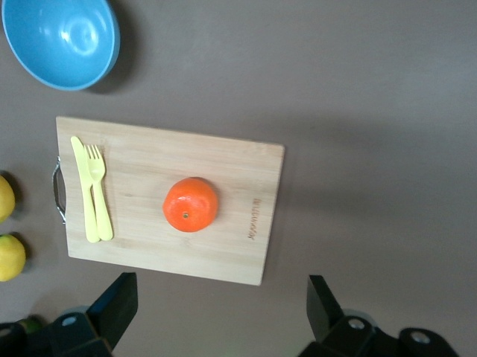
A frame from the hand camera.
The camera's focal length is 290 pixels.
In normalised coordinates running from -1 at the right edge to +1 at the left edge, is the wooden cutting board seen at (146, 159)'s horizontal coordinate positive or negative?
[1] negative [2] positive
[2]

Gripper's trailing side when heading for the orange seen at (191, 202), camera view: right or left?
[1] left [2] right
[2]

